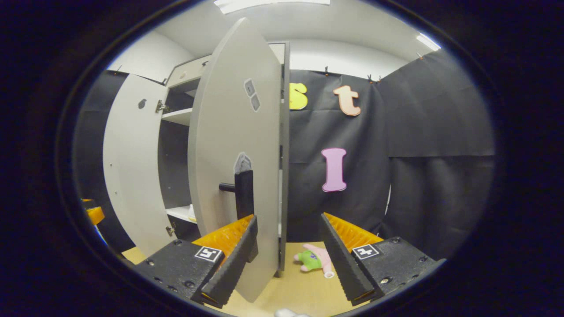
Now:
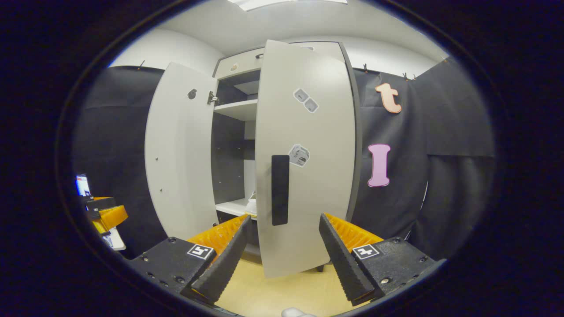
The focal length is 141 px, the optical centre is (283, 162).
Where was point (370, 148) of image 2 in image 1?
[323, 152]
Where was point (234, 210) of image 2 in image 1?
[182, 214]
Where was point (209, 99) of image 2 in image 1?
[158, 108]
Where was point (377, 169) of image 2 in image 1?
[332, 173]
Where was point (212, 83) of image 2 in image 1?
[163, 91]
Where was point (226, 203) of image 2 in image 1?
[177, 208]
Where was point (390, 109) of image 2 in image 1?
[347, 112]
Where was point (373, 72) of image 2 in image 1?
[334, 75]
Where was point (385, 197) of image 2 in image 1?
[343, 201]
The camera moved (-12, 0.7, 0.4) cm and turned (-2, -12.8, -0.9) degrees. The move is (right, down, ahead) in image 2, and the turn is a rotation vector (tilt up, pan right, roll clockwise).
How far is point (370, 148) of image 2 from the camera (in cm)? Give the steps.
In image 1: (323, 152)
Lens distortion: too large to triangulate
Estimated depth: about 80.1 cm
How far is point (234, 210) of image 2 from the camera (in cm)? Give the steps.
In image 1: (182, 214)
Lens distortion: too large to triangulate
Estimated depth: about 48.7 cm
